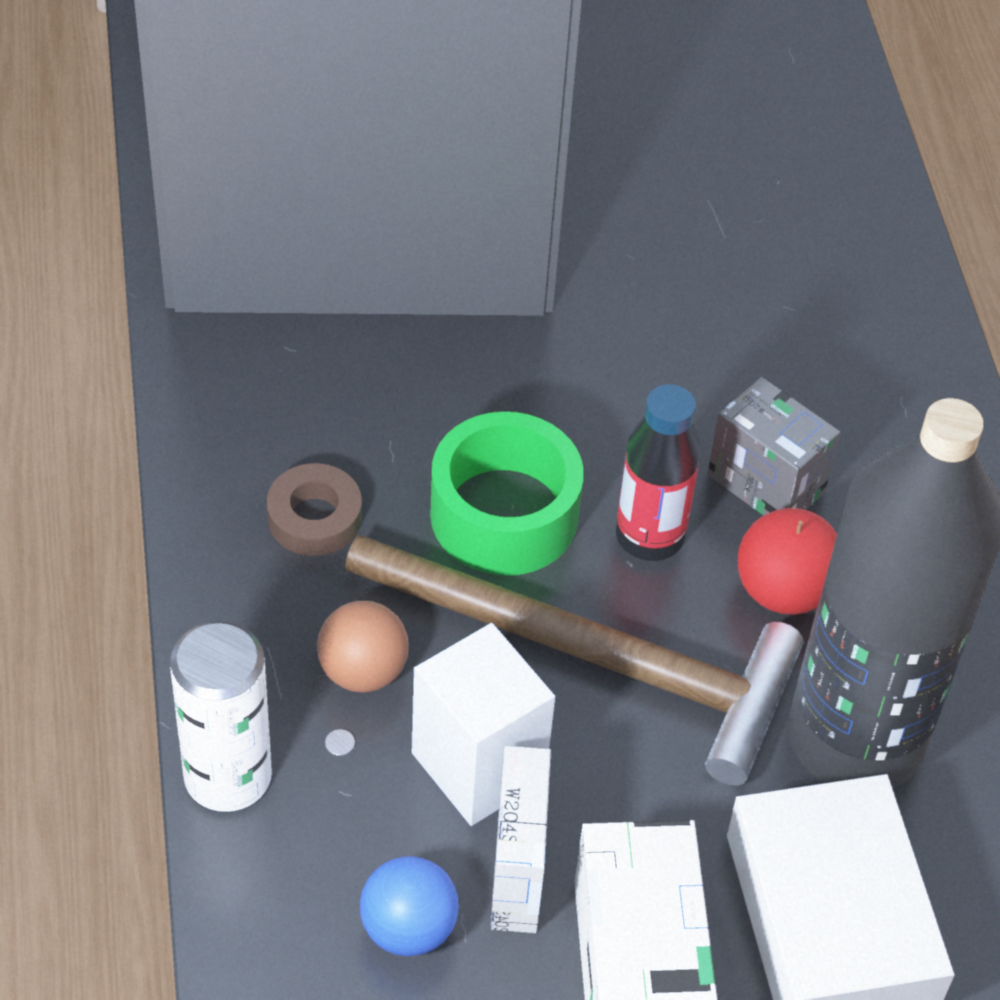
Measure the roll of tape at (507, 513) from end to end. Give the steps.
True size ≈ 10.9 cm
Endpoints: (507, 412), (507, 574)
Apparent size = 574 − 412 = 162 px
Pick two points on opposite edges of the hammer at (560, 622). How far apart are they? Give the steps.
True size ≈ 28.9 cm
Endpoints: (356, 538), (774, 711)
Apparent size = √((774 − 356)² + (711 − 538)²) = 452 px
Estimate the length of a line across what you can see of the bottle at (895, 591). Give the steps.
True size ≈ 8.6 cm
Endpoints: (826, 573), (975, 613)
Apparent size = √((975 − 826)² + (613 − 573)²) = 154 px
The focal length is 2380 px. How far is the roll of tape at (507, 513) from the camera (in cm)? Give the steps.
Distance = focal length × true size ÷ apparent size = 2380 × 10.9 ÷ 162 = 160.1 cm
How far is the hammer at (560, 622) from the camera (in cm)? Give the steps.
Distance = focal length × true size ÷ apparent size = 2380 × 28.9 ÷ 452 = 152.2 cm
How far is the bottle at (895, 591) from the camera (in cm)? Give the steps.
Distance = focal length × true size ÷ apparent size = 2380 × 8.6 ÷ 154 = 132.9 cm
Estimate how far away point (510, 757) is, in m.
1.378
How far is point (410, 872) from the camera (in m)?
1.359
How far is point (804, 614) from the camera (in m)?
1.547
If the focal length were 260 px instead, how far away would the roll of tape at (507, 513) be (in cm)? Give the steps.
Distance = focal length × true size ÷ apparent size = 260 × 10.9 ÷ 162 = 17.5 cm
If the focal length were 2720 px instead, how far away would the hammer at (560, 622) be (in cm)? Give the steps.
Distance = focal length × true size ÷ apparent size = 2720 × 28.9 ÷ 452 = 173.9 cm
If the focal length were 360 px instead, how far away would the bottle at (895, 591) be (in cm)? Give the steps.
Distance = focal length × true size ÷ apparent size = 360 × 8.6 ÷ 154 = 20.1 cm
